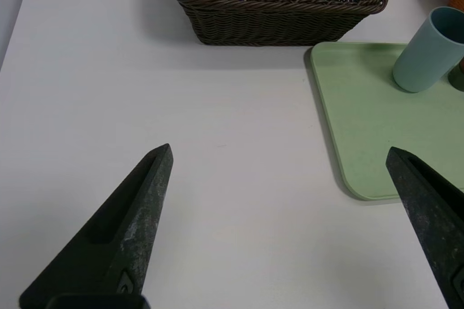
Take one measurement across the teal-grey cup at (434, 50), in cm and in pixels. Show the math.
Actual size ~ 6.7 cm
Edge pixels: (416, 32), (451, 67)
Size in pixels = sqrt((451 - 416)**2 + (67 - 32)**2) = 49 px
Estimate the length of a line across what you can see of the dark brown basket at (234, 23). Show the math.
Actual size ~ 24.1 cm
Edge pixels: (191, 22), (358, 22)
Size in pixels = 358 - 191 = 167 px
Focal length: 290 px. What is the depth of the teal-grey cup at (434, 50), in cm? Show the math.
Depth = focal length * actual size / size in pixels = 290 * 6.7 / 49 = 39.7 cm
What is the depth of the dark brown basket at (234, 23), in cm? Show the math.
Depth = focal length * actual size / size in pixels = 290 * 24.1 / 167 = 41.9 cm
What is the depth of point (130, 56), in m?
0.415
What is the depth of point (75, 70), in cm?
39.2
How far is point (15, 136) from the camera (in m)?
0.340
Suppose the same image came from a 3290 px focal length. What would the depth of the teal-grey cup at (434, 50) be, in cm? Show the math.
Depth = focal length * actual size / size in pixels = 3290 * 6.7 / 49 = 449.9 cm
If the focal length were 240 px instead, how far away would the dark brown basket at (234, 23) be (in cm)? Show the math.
Depth = focal length * actual size / size in pixels = 240 * 24.1 / 167 = 34.6 cm
